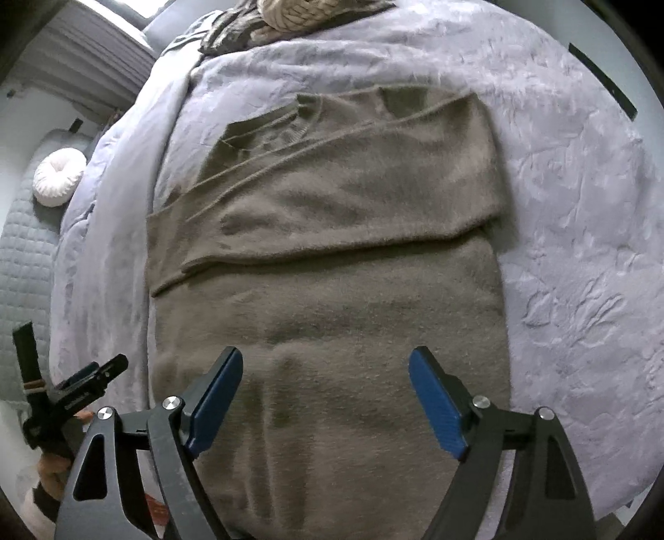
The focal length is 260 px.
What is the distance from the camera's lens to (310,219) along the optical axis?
23.7 cm

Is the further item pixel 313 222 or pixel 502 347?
pixel 313 222

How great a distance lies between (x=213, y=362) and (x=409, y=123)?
12.64 inches

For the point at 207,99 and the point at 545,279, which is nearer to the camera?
the point at 545,279

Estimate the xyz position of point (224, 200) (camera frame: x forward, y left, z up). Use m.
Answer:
(0.289, 0.128, 0.103)

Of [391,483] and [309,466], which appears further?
[309,466]

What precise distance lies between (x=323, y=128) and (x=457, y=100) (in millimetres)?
155

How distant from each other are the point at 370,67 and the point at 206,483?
549mm

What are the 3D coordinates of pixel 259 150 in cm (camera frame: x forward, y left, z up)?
(28.8, 8.7, 17.0)

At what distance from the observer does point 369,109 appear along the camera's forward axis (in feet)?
0.767

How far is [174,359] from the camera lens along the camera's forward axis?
0.269m

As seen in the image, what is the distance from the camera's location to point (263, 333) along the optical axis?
22.8 cm

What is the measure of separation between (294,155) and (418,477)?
0.328 m

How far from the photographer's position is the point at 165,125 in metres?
0.428

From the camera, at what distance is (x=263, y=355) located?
0.720 feet

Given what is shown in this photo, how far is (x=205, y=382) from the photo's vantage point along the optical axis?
88 millimetres

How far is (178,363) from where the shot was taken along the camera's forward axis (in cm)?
26.3
